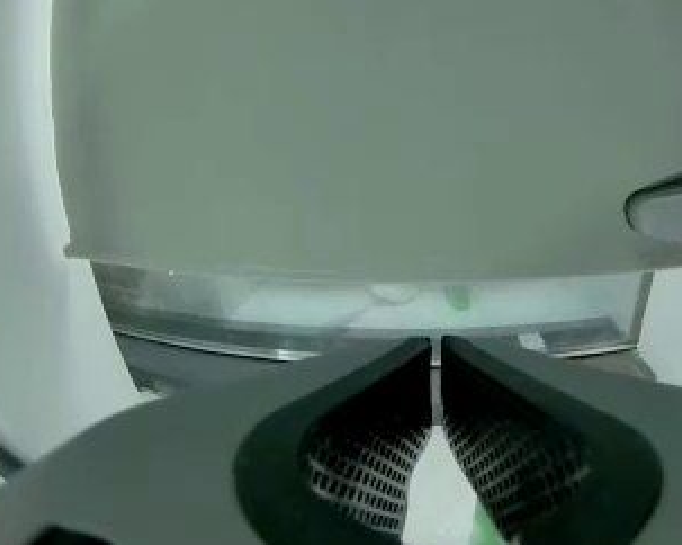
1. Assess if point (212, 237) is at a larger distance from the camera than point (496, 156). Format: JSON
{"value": true}
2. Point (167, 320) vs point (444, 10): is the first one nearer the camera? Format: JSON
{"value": false}
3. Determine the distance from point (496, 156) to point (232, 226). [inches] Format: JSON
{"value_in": 9.9}
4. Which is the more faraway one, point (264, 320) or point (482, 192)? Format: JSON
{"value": "point (264, 320)"}
